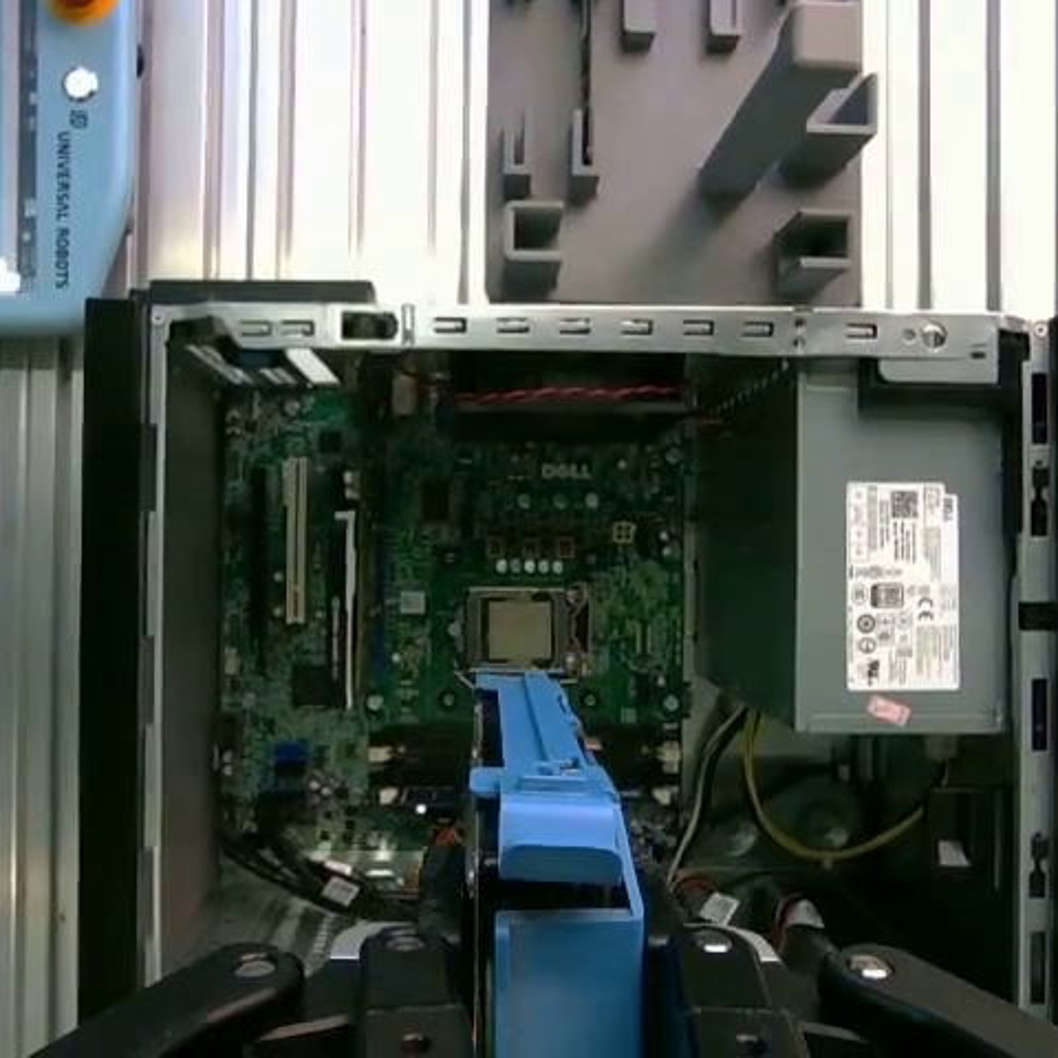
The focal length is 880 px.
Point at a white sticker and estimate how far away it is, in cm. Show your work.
Location: (902, 523)
Endpoints: (903, 483), (903, 688)
Span in pixels = 688 - 483 = 205 px
Actual span ≈ 7.6 cm
Distance from the camera = focal length * actual span / span in pixels = 880 * 7.6 / 205 = 32.6 cm
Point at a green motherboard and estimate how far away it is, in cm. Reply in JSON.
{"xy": [408, 556], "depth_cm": 46.1}
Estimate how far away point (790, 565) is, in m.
0.332
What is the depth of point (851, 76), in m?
0.344
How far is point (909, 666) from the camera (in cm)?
32.3
